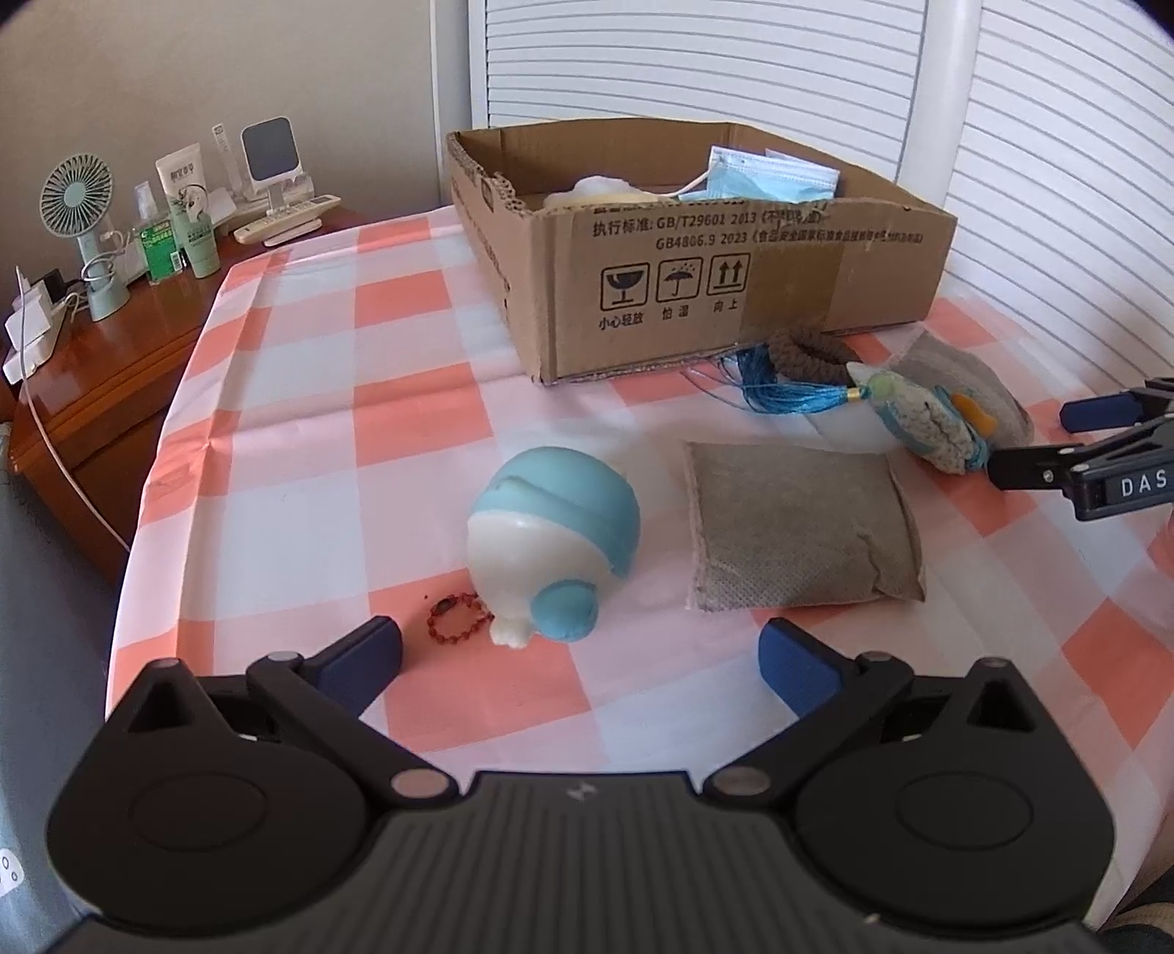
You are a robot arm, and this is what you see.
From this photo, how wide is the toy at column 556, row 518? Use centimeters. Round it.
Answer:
4 centimeters.
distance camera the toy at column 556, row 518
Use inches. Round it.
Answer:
5 inches.
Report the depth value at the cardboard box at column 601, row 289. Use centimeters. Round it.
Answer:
20 centimeters.
